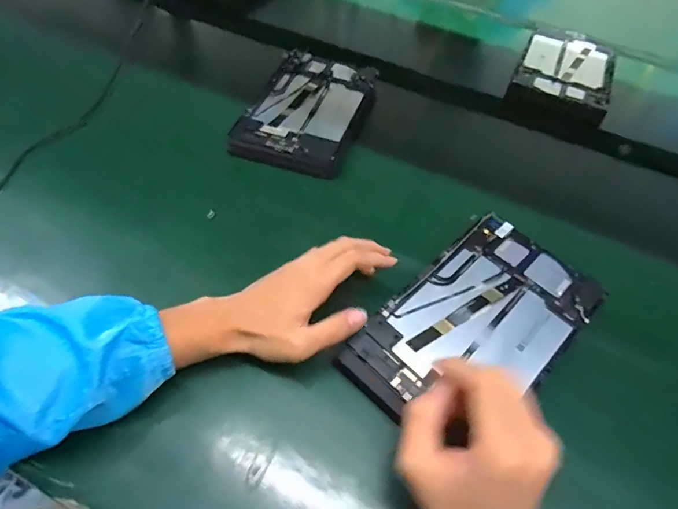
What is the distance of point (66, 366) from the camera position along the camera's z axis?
1.105 feet

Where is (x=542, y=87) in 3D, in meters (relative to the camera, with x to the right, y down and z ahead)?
(0.333, -0.274, 0.707)

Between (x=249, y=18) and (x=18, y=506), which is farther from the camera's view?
(x=249, y=18)

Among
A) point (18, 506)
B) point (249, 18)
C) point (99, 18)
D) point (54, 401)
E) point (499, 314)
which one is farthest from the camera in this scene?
point (99, 18)

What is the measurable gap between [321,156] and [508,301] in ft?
0.972

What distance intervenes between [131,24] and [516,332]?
1256mm

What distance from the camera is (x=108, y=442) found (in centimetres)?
36.6

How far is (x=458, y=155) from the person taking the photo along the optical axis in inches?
29.56

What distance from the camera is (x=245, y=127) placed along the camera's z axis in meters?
0.586

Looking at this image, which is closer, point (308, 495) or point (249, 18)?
point (308, 495)

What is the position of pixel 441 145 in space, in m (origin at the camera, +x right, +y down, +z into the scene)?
(0.177, -0.189, 0.748)

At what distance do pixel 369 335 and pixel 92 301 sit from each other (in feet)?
0.806

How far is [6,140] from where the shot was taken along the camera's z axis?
0.618 meters

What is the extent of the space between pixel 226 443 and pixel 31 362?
16.3 centimetres

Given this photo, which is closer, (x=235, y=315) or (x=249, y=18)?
(x=235, y=315)

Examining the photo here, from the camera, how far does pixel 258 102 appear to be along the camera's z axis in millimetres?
626

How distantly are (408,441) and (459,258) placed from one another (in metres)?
0.226

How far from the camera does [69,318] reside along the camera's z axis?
35.1 centimetres

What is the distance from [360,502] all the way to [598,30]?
130.4cm

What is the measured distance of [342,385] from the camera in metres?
0.395

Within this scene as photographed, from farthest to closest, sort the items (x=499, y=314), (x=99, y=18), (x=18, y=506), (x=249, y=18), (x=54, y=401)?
1. (x=99, y=18)
2. (x=249, y=18)
3. (x=18, y=506)
4. (x=499, y=314)
5. (x=54, y=401)

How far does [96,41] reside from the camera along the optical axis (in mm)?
1127

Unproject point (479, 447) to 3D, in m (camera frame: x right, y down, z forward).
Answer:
(0.087, 0.120, 0.268)
